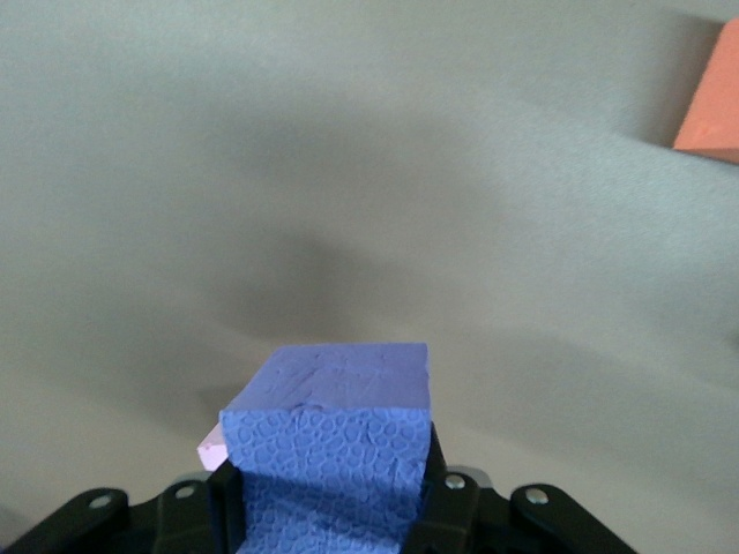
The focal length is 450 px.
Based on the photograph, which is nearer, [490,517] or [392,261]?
[490,517]

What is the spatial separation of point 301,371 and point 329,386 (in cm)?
1.7

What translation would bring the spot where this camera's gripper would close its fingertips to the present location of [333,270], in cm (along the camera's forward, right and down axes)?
(12.2, -1.4, -6.5)

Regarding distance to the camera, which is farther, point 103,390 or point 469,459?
point 103,390

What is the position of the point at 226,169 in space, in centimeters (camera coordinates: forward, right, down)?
(28.0, -9.1, -6.9)

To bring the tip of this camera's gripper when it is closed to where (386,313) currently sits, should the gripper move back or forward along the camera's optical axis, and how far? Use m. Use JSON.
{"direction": "forward", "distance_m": 0.123}

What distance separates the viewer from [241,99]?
26.7cm

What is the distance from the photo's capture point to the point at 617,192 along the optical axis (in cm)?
24.3

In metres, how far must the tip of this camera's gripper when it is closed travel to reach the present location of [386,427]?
0.049

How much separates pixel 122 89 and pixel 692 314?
0.368m

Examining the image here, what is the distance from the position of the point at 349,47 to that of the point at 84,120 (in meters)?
0.182

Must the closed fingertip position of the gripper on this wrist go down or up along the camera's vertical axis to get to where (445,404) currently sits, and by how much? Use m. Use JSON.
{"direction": "down", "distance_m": 0.024}

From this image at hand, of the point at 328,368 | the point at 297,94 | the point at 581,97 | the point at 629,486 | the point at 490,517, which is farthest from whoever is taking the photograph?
the point at 629,486

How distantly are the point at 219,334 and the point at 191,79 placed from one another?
16.7 cm

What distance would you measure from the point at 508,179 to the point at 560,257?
0.055 meters

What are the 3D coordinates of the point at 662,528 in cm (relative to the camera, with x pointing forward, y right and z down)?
(29.3, 19.2, 16.5)

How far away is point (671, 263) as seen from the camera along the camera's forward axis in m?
0.248

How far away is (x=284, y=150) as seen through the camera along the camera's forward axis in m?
0.271

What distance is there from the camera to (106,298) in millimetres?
324

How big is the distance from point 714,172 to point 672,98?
4.5cm

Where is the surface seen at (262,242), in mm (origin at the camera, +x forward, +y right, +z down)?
(290, -71, -23)

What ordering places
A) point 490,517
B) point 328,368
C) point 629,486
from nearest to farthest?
point 490,517 → point 328,368 → point 629,486

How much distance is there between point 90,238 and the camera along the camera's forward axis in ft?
1.027

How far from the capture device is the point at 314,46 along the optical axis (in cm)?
25.1

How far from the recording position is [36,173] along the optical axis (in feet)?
1.007

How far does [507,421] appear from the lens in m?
0.292

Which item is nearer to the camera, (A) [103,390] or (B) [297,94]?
(B) [297,94]
